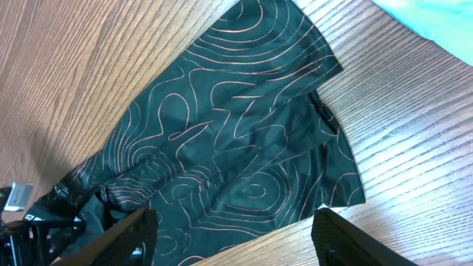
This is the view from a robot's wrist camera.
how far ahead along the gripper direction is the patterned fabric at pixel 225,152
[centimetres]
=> around 18.1 cm
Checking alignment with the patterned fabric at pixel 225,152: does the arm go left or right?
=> left
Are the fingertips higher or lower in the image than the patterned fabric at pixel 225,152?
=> lower
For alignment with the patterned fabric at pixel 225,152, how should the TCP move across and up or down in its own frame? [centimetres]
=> left 1.1 cm, then down 7.1 cm
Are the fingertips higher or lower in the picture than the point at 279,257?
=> higher
